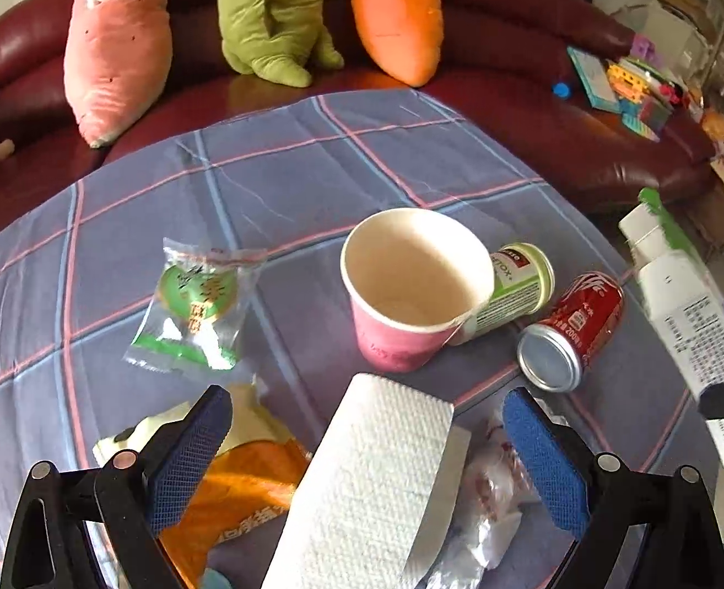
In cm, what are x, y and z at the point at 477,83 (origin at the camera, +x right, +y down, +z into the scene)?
(30.6, -56.4, 74.3)

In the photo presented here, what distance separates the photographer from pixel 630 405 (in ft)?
0.700

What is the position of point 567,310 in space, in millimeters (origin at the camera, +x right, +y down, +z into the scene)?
(137, 10, 196)

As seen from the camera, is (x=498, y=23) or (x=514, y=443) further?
(x=498, y=23)

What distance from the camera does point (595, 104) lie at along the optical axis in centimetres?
90.8

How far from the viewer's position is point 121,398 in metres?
0.182

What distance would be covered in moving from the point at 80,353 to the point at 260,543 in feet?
0.632

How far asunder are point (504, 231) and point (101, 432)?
379 millimetres

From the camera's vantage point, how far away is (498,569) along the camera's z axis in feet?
0.477

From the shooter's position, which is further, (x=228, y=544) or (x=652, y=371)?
(x=652, y=371)

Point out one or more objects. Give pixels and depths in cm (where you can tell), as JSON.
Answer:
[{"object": "pink paper cup", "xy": [408, 287]}, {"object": "red can", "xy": [573, 326], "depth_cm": 18.5}, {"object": "orange snack bag", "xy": [232, 497], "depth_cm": 13.6}, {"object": "green can", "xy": [518, 287], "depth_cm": 20.9}, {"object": "green snack packet", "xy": [193, 309], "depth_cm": 18.9}, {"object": "white paper towel", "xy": [364, 508]}]

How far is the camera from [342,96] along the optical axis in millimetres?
433

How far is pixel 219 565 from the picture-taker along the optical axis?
0.443 feet

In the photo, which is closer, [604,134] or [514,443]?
[514,443]

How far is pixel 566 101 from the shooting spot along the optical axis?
0.866m

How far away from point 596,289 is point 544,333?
0.210 feet

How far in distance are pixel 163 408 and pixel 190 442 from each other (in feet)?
0.452

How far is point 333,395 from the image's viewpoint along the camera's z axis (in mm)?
205
